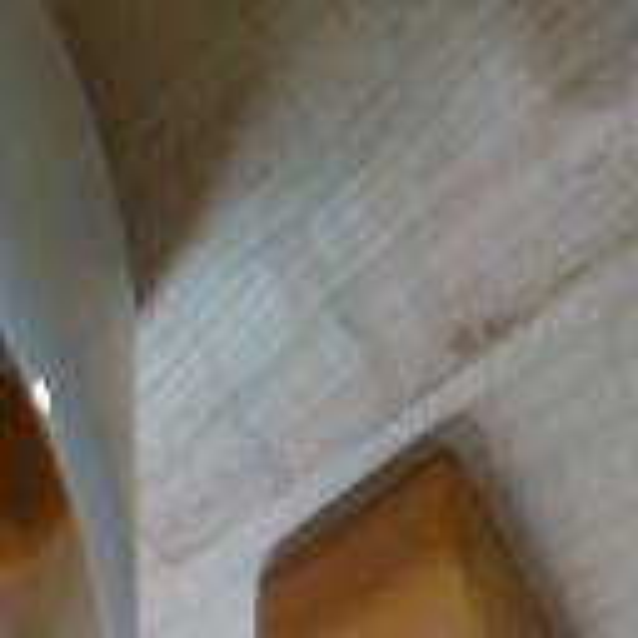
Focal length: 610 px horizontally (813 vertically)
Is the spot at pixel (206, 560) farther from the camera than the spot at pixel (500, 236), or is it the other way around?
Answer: the spot at pixel (206, 560)
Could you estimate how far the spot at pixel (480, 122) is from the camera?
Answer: about 89 millimeters
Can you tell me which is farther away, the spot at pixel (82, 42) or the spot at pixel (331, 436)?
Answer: the spot at pixel (331, 436)
